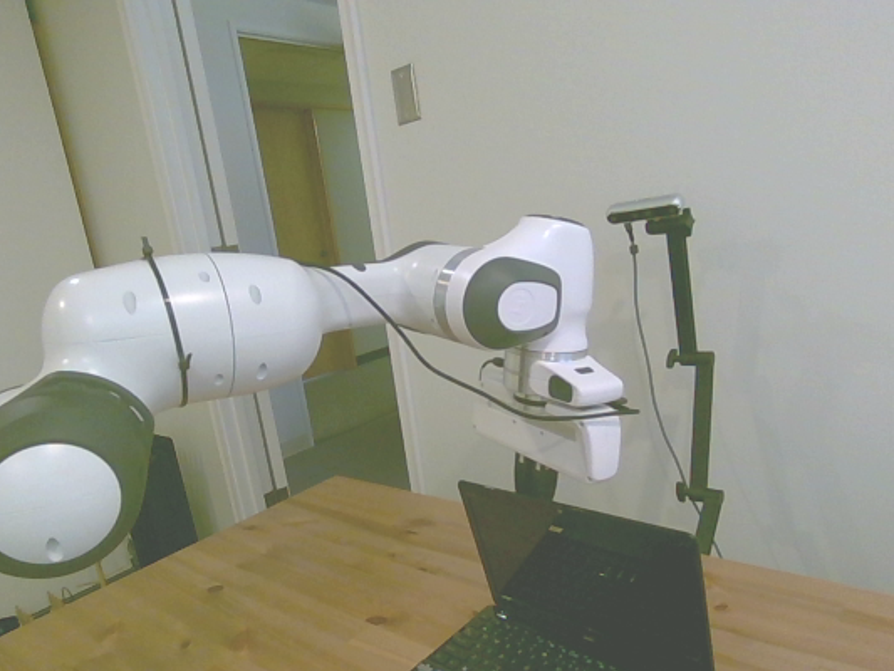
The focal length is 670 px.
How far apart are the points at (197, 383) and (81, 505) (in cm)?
12.0
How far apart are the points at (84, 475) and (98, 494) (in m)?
0.01
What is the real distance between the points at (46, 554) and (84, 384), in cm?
10.0
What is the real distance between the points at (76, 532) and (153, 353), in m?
0.12
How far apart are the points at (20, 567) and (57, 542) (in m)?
0.02
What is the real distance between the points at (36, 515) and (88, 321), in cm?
12.8
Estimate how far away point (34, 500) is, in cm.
35.4
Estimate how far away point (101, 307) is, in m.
0.42
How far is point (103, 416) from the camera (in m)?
0.39
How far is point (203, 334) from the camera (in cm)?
44.6
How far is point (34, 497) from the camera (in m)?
0.35
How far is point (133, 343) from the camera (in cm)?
42.7
